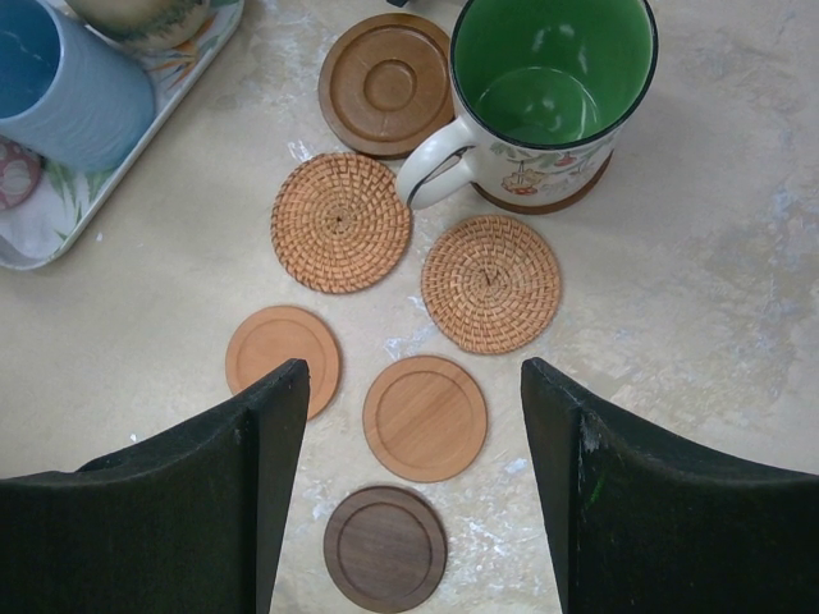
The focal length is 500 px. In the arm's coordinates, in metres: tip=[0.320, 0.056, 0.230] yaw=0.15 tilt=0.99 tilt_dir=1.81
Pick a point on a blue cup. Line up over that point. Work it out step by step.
Blue cup: at (74, 99)
Going straight down, the gripper lands at: (457, 361)
Error right in the picture ≈ -0.249 m
Error up in the picture ≈ 0.174 m
Picture right, in the arm's axes = (cos(yaw), sin(yaw)) = (cos(0.15), sin(0.15)) = (0.989, 0.149)
Picture up, in the arm's axes = (-sin(yaw), cos(yaw)) = (-0.149, 0.989)
Move = error right × picture right + error up × picture up = -0.249 × (0.989, 0.149) + 0.174 × (-0.149, 0.989) = (-0.272, 0.135) m
Goal = tip + move = (0.320, 0.056) + (-0.272, 0.135) = (0.048, 0.191) m
Length of the move = √((-0.272)² + 0.135²) = 0.304 m
Already lined up (within 0.02 m)? 0.304 ≥ 0.02, so no
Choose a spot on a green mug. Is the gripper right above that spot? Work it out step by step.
Green mug: at (550, 73)
Going straight down, the gripper lands at: (457, 361)
Error right in the picture ≈ 0.066 m
Error up in the picture ≈ 0.192 m
Picture right, in the arm's axes = (cos(yaw), sin(yaw)) = (cos(0.15), sin(0.15)) = (0.989, 0.149)
Picture up, in the arm's axes = (-sin(yaw), cos(yaw)) = (-0.149, 0.989)
Move = error right × picture right + error up × picture up = 0.066 × (0.989, 0.149) + 0.192 × (-0.149, 0.989) = (0.037, 0.200) m
Goal = tip + move = (0.320, 0.056) + (0.037, 0.200) = (0.357, 0.256) m
Length of the move = √(0.037² + 0.200²) = 0.203 m
Lined up (within 0.02 m)? 0.203 ≥ 0.02, so no
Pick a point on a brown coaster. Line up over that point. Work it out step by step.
Brown coaster: at (339, 224)
Going straight down, the gripper lands at: (457, 361)
Error right in the picture ≈ -0.087 m
Error up in the picture ≈ 0.101 m
Picture right, in the arm's axes = (cos(yaw), sin(yaw)) = (cos(0.15), sin(0.15)) = (0.989, 0.149)
Picture up, in the arm's axes = (-sin(yaw), cos(yaw)) = (-0.149, 0.989)
Move = error right × picture right + error up × picture up = -0.087 × (0.989, 0.149) + 0.101 × (-0.149, 0.989) = (-0.101, 0.087) m
Goal = tip + move = (0.320, 0.056) + (-0.101, 0.087) = (0.219, 0.143) m
Length of the move = √((-0.101)² + 0.087²) = 0.133 m
Already lined up (within 0.02 m)? 0.133 ≥ 0.02, so no
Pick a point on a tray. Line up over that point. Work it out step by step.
Tray: at (39, 230)
Going straight down, the gripper lands at: (457, 361)
Error right in the picture ≈ -0.343 m
Error up in the picture ≈ 0.105 m
Picture right, in the arm's axes = (cos(yaw), sin(yaw)) = (cos(0.15), sin(0.15)) = (0.989, 0.149)
Picture up, in the arm's axes = (-sin(yaw), cos(yaw)) = (-0.149, 0.989)
Move = error right × picture right + error up × picture up = -0.343 × (0.989, 0.149) + 0.105 × (-0.149, 0.989) = (-0.355, 0.053) m
Goal = tip + move = (0.320, 0.056) + (-0.355, 0.053) = (-0.035, 0.109) m
Length of the move = √((-0.355)² + 0.053²) = 0.359 m
Already lined up (within 0.02 m)? 0.359 ≥ 0.02, so no
